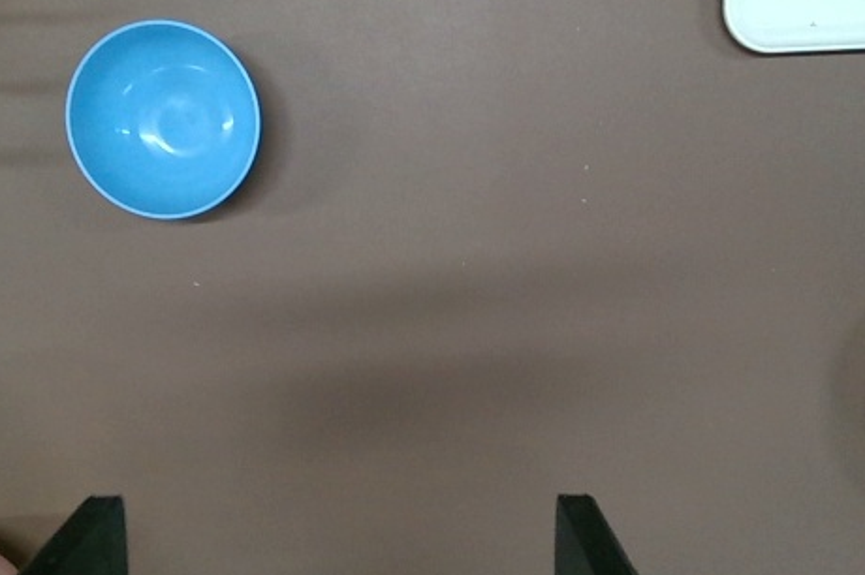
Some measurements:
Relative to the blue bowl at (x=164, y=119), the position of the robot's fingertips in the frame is lower.
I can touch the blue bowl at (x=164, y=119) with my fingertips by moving 6 inches to the left, 5 inches up and 15 inches forward.
